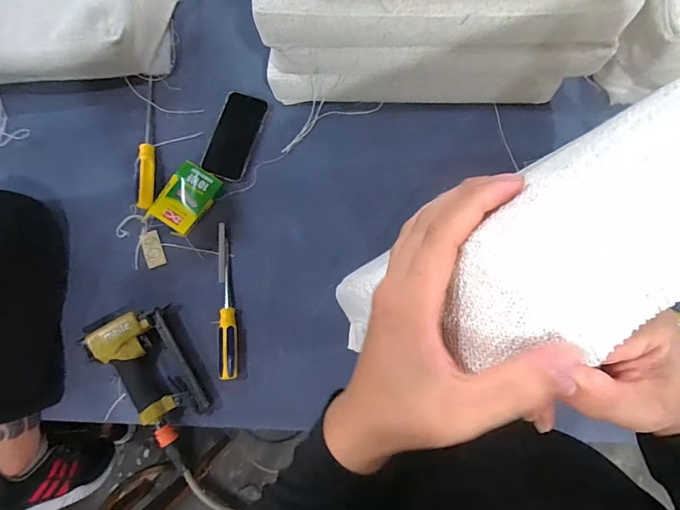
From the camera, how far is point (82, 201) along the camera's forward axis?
70.3 cm

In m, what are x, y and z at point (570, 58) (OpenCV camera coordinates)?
(0.340, -0.290, 0.591)

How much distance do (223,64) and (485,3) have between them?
1.604 ft

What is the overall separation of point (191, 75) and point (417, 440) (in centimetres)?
78.6

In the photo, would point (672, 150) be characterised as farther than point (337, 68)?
No

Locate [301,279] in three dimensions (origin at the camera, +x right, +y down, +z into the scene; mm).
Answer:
(-70, 43, 716)

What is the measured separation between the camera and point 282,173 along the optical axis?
70.9 centimetres

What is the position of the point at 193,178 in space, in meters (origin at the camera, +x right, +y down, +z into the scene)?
(-0.250, -0.131, 0.686)

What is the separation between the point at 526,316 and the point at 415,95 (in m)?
0.585

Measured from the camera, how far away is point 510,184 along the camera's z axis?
0.207 m

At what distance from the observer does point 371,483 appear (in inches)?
12.22

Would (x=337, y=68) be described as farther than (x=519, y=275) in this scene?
Yes

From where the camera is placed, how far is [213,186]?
0.688 meters

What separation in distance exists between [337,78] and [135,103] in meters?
0.384

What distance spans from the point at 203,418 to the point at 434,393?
544mm

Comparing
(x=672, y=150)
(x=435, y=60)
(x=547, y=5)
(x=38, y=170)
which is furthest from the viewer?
(x=38, y=170)

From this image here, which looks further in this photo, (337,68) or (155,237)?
(155,237)

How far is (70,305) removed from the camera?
0.684m

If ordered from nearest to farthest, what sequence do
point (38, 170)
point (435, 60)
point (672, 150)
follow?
1. point (672, 150)
2. point (435, 60)
3. point (38, 170)

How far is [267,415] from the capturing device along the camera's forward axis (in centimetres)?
66.4

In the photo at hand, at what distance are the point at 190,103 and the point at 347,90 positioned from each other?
0.306 metres

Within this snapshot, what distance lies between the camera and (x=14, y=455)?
62.8 cm

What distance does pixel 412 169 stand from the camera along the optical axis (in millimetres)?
756
